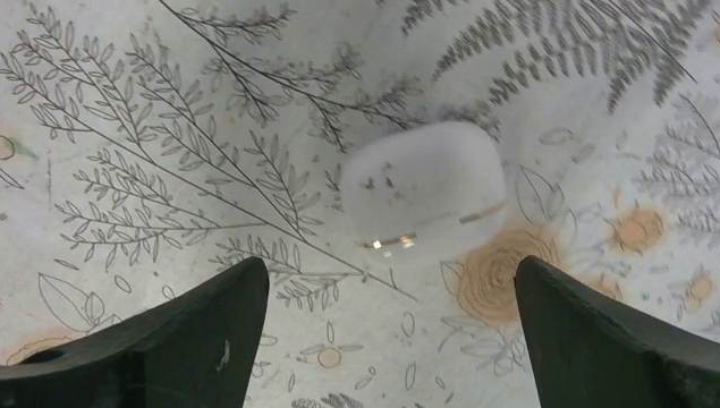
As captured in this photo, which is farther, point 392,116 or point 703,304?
point 703,304

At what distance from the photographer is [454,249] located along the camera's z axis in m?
0.182

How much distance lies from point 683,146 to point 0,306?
0.255 meters

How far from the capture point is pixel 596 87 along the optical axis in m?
0.170

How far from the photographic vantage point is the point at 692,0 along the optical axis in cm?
16.3

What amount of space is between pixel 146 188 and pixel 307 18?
7.7 centimetres

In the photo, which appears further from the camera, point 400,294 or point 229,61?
point 400,294

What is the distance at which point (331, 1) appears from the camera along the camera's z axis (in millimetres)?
155

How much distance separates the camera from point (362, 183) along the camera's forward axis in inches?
6.69

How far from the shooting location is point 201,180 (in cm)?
16.9

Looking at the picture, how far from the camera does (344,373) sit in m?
0.198

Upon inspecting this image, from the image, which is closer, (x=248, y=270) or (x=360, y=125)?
(x=248, y=270)

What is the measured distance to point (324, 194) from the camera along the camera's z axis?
17.4cm

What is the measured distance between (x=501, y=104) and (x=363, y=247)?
0.071 meters

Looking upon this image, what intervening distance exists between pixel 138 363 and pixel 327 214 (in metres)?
0.103

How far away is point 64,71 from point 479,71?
5.17 inches

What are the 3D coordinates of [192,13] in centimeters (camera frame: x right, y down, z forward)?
(-5.1, -5.8, 15.3)

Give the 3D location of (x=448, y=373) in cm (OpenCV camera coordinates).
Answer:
(3.7, 7.1, 20.2)

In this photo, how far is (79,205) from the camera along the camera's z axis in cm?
16.8

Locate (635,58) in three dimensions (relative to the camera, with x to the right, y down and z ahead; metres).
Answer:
(0.098, -0.052, 0.168)

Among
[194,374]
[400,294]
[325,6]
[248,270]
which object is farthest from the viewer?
[400,294]

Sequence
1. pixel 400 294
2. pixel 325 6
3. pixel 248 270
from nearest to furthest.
pixel 248 270, pixel 325 6, pixel 400 294

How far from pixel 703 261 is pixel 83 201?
240 mm
